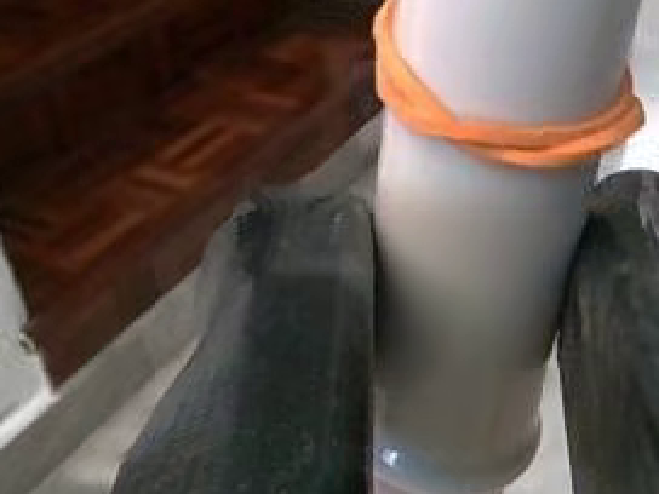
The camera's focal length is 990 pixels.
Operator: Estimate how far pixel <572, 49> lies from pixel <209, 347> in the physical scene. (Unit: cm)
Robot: Around 3.5 centimetres, point to point.
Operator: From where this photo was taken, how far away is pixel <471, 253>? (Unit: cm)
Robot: About 8.3 centimetres.
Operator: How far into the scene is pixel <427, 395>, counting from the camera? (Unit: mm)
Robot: It's 97 millimetres away.
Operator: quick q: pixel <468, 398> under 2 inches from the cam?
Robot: no
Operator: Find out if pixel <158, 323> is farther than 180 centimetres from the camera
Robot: no
